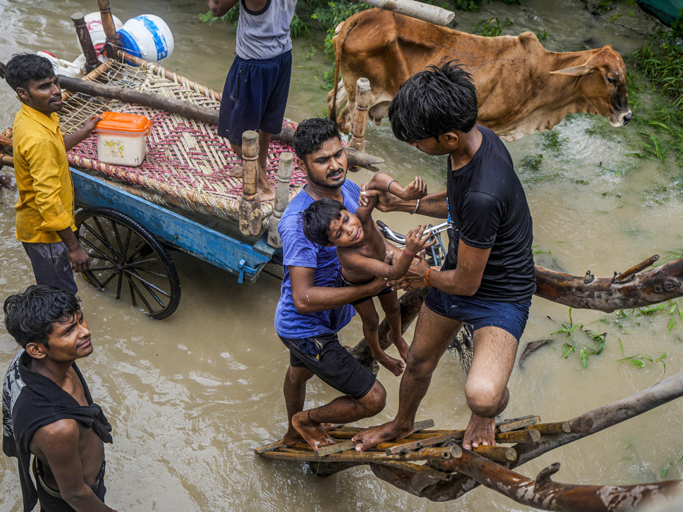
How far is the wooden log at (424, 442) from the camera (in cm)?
244.3
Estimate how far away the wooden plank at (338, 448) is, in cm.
289.6
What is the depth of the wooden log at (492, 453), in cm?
209.6
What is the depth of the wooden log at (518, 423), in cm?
224.4
